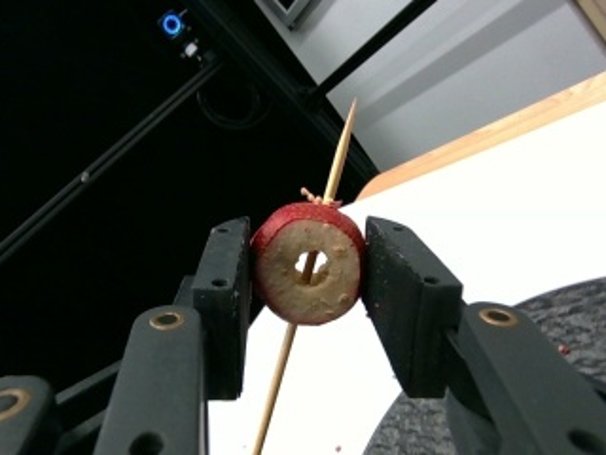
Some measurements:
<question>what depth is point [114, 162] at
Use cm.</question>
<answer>Maybe 121.9 cm.</answer>
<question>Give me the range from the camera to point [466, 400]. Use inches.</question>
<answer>It's roughly 2.7 in from the lens.</answer>
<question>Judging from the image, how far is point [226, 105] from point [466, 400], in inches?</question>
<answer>roughly 59.4 in</answer>
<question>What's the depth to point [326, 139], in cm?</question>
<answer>Roughly 146.1 cm from the viewpoint.</answer>
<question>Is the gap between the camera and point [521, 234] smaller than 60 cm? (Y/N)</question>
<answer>Y</answer>
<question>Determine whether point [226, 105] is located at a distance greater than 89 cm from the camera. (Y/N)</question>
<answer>Y</answer>
